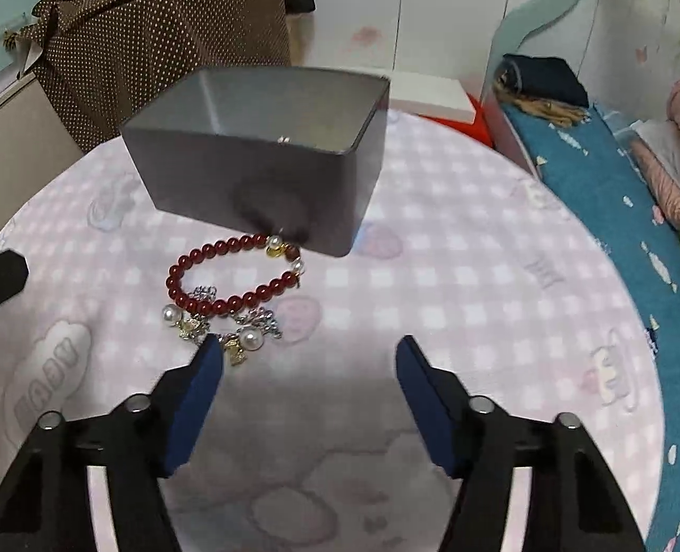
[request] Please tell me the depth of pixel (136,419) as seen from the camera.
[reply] 63 mm or so.
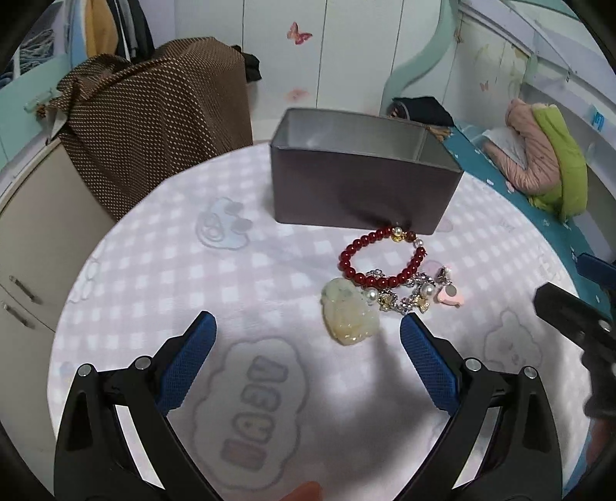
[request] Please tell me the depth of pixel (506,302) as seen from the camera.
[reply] 146 mm or so.
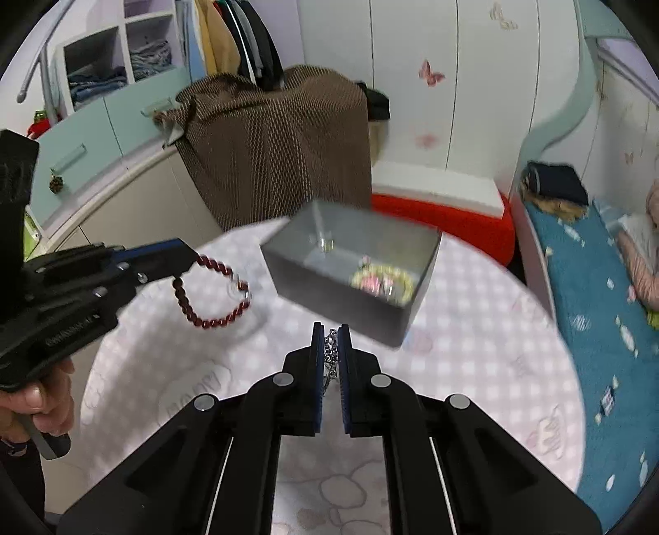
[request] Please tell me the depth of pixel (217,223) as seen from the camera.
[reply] 959 mm or so.
